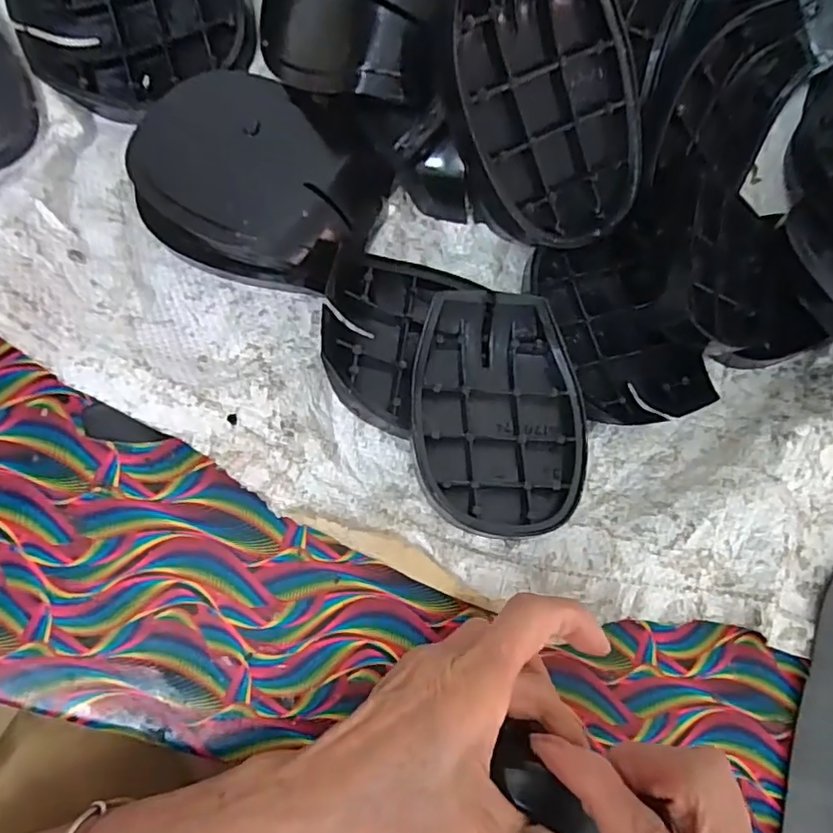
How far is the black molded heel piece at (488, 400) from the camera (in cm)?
30.9
